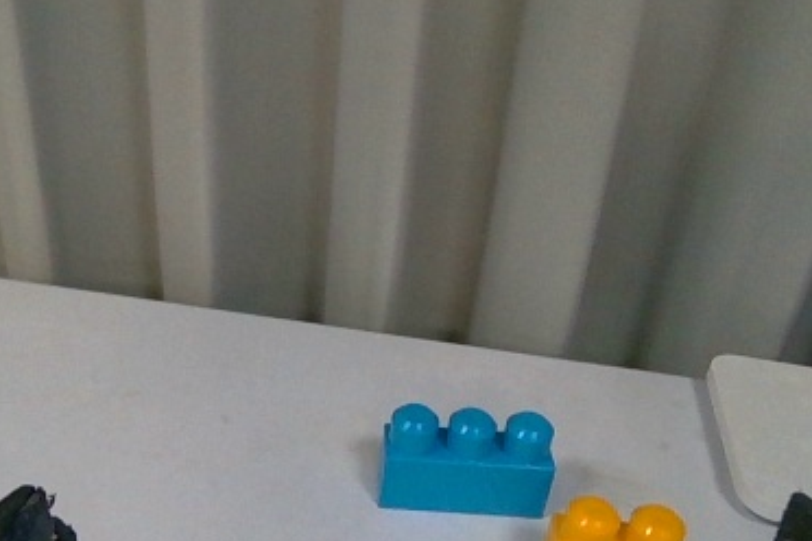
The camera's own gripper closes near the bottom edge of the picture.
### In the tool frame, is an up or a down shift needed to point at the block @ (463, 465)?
down

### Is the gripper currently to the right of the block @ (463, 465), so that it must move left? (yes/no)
No.

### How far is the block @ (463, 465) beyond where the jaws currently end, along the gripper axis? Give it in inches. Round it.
12

